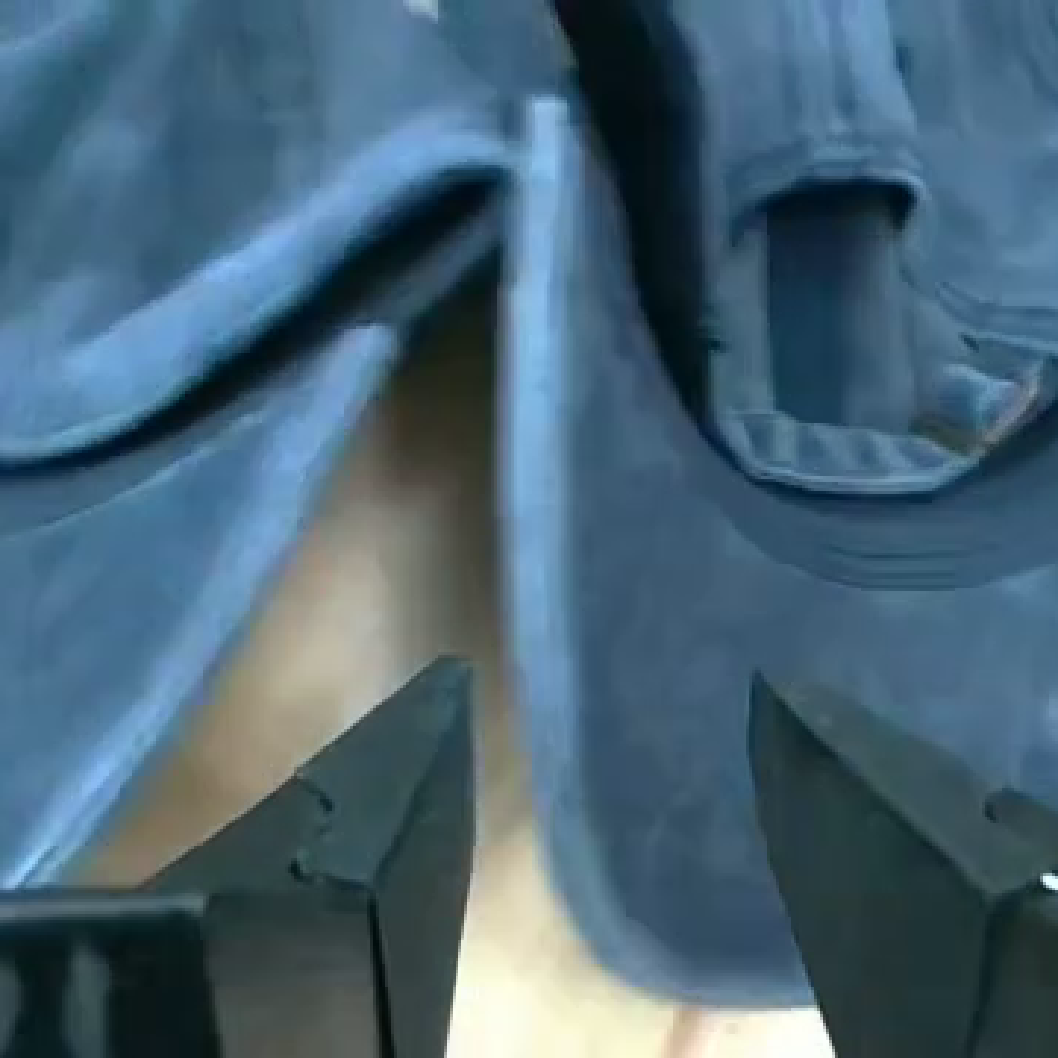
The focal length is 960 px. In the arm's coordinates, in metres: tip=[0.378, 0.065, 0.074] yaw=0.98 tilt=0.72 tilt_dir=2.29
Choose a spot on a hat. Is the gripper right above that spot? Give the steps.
Hat: pixel (947, 427)
Spot straight below the gripper: (514, 768)
Offset right in the picture ≈ 0.085 m
Offset up in the picture ≈ 0.068 m
Picture right, in the arm's axes = (cos(yaw), sin(yaw)) = (cos(0.98), sin(0.98)) = (0.557, 0.830)
Picture up, in the arm's axes = (-sin(yaw), cos(yaw)) = (-0.830, 0.557)
Move = offset right × picture right + offset up × picture up = 0.085 × (0.557, 0.830) + 0.068 × (-0.830, 0.557) = (-0.009, 0.108) m
New position = tip + move = (0.378, 0.065) + (-0.009, 0.108) = (0.369, 0.173) m
Length of the move = √((-0.009)² + 0.108²) = 0.108 m
Lined up (within 0.02 m)? 0.108 ≥ 0.02, so no
